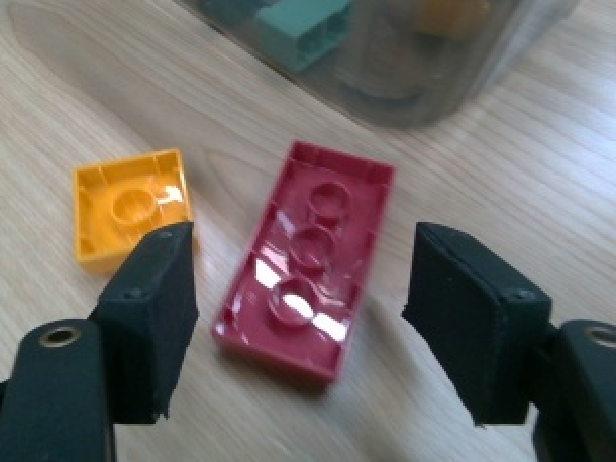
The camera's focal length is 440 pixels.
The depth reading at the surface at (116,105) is 6.1 in.
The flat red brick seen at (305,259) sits 4.7 in from the camera.
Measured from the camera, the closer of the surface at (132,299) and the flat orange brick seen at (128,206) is the surface at (132,299).
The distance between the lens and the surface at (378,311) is 4.8 in.
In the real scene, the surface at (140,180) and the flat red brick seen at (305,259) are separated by 2.2 in, point to point.
